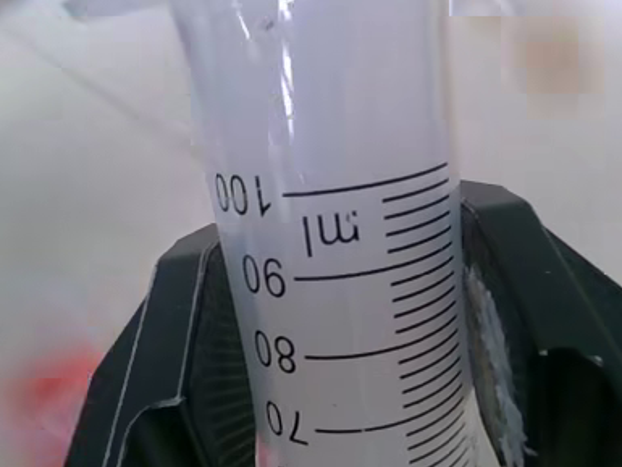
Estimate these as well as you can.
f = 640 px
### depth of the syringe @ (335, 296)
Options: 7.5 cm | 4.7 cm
7.5 cm

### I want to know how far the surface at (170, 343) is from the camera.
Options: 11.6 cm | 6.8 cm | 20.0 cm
6.8 cm

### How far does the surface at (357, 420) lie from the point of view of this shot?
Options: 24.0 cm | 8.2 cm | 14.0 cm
8.2 cm

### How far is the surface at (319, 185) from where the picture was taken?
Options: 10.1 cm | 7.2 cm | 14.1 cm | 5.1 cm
7.2 cm

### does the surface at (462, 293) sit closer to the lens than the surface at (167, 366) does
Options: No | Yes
No

